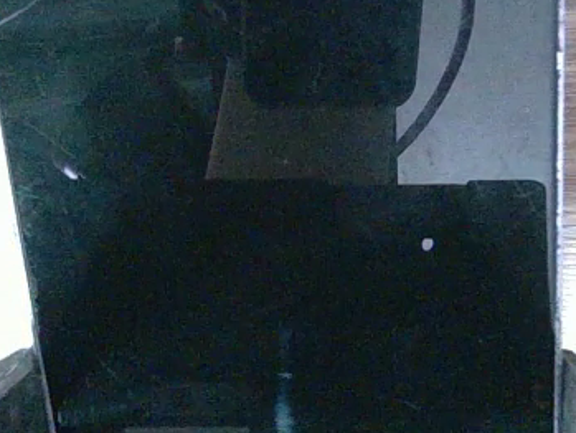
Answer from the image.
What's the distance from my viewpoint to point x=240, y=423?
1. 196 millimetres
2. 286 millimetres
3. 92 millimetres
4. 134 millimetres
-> 3
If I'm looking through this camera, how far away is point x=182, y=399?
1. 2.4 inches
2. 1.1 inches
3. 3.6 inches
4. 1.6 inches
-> 3
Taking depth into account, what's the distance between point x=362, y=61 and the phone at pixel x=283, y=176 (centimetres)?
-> 1.8 centimetres.
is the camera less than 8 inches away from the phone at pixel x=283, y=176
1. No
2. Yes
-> 2
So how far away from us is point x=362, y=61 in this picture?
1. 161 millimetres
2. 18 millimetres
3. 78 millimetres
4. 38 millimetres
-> 3
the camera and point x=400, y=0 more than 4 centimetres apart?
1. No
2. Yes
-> 2
